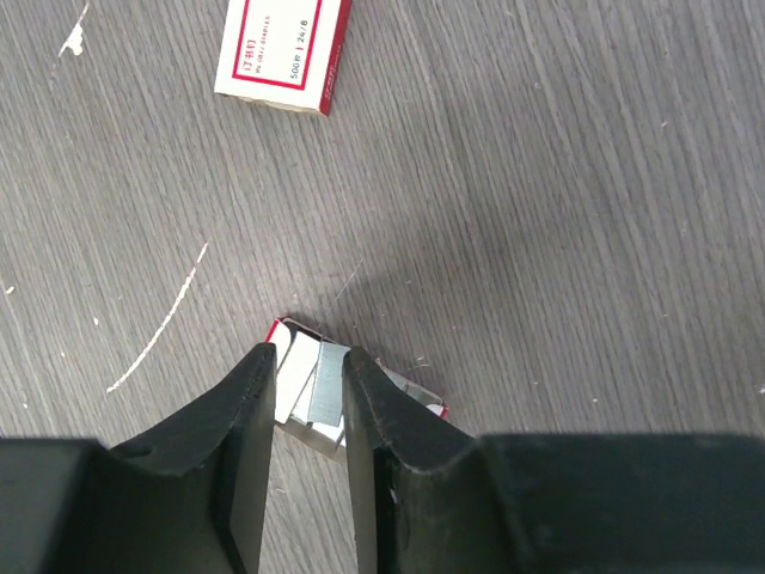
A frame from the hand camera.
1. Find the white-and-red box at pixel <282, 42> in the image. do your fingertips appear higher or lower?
lower
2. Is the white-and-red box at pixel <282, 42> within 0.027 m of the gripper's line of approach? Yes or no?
no
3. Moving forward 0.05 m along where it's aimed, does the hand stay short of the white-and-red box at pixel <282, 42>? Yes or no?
yes
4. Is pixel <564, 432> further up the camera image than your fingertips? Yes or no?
no
